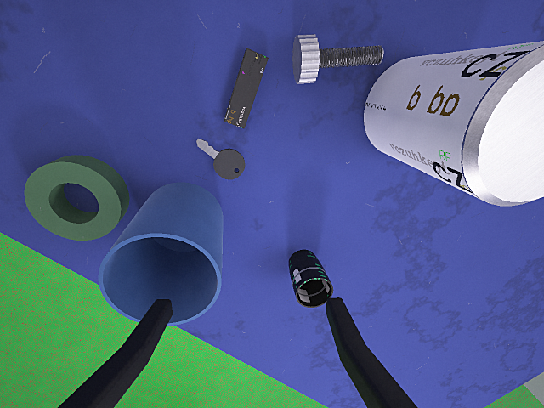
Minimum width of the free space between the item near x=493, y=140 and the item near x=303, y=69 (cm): 1.0
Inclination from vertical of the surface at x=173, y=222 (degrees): 0
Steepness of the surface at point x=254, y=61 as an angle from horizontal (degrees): 0
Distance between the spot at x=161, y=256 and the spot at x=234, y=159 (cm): 9.9
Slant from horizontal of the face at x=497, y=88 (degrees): 46
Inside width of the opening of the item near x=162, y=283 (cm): 6.3
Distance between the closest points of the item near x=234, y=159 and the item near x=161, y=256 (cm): 1.7
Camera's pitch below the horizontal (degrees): 64
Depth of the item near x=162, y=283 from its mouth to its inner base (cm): 7.7
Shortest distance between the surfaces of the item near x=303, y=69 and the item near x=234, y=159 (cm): 6.6
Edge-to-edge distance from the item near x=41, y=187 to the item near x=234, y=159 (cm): 6.4
